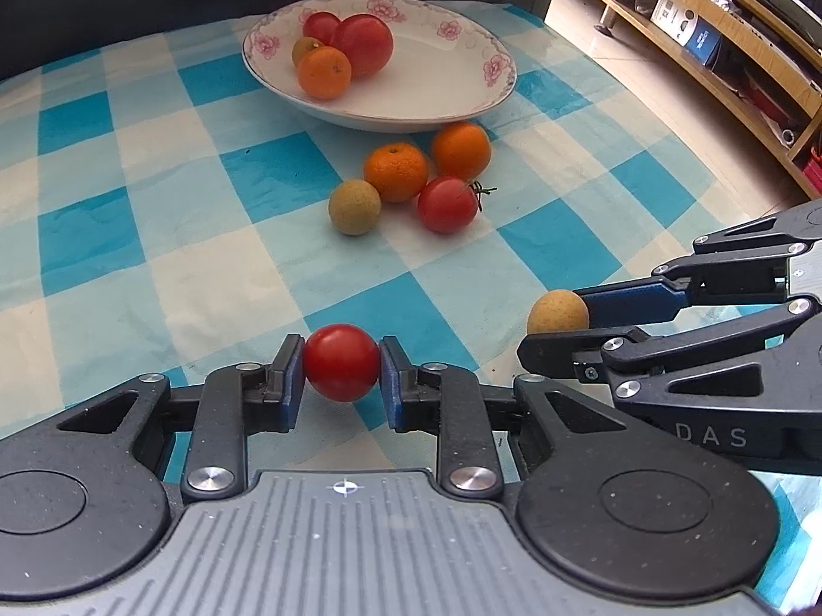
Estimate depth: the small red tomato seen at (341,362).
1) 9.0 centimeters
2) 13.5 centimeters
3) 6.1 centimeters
2
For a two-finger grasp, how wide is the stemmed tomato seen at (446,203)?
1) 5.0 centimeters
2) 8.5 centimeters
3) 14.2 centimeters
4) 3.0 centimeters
4
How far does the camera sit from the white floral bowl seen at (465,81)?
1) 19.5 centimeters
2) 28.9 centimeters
2
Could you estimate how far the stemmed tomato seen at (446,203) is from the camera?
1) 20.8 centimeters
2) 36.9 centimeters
1
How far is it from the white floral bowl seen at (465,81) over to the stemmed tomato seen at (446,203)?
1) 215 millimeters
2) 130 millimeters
2
